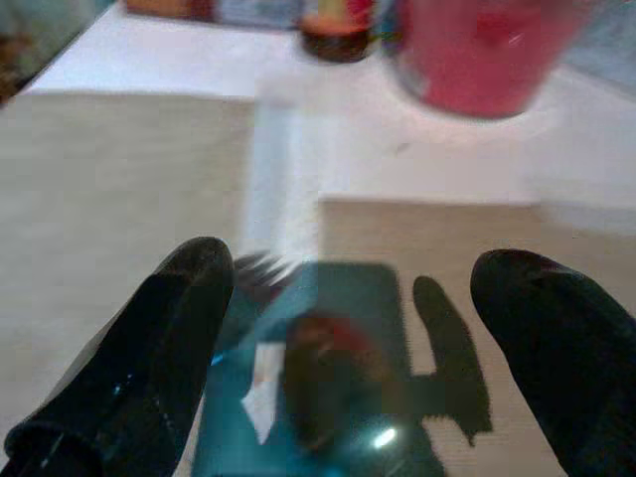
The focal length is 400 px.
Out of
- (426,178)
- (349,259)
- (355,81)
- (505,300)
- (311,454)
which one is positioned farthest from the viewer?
(355,81)

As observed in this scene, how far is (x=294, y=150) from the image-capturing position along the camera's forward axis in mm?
225

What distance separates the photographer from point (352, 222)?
0.618 ft

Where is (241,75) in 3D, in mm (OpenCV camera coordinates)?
(-53, -108, 277)

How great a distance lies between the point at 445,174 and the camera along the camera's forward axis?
22.1 centimetres

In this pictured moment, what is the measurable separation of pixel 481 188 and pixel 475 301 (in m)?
0.127

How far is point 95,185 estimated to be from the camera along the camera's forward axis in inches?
7.54

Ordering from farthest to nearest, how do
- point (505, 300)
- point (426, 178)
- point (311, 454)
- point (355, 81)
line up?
point (355, 81), point (426, 178), point (311, 454), point (505, 300)

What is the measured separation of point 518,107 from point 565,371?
0.222 m

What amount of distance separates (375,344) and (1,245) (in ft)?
0.509

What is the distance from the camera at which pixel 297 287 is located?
15.9 centimetres

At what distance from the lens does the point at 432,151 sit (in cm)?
23.4

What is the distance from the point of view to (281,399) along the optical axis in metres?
0.128

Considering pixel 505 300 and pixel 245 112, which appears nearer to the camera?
pixel 505 300

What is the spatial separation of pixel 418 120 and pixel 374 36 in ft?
0.290

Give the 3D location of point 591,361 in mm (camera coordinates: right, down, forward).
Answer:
(43, 20, 63)

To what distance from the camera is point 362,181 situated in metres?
0.211

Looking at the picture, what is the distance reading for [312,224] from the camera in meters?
0.186

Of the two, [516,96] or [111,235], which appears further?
[516,96]

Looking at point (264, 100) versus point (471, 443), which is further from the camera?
point (264, 100)

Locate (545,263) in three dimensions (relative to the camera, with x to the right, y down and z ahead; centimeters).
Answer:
(4.6, 0.7, 8.2)

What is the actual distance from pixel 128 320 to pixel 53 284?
113 mm

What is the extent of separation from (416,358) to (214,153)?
14.5 cm
